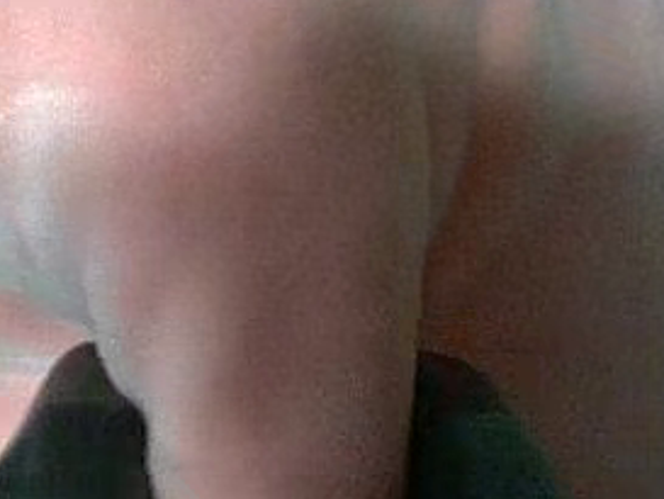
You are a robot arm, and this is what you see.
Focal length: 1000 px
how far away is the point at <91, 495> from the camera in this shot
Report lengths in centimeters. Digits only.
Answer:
6.4
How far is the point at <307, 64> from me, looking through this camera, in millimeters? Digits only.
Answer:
69
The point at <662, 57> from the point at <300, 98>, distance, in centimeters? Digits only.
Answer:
7.4
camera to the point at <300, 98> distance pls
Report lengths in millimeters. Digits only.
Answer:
69
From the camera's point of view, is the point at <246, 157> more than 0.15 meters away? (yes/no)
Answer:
No.
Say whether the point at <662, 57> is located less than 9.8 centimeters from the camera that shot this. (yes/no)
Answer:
No.
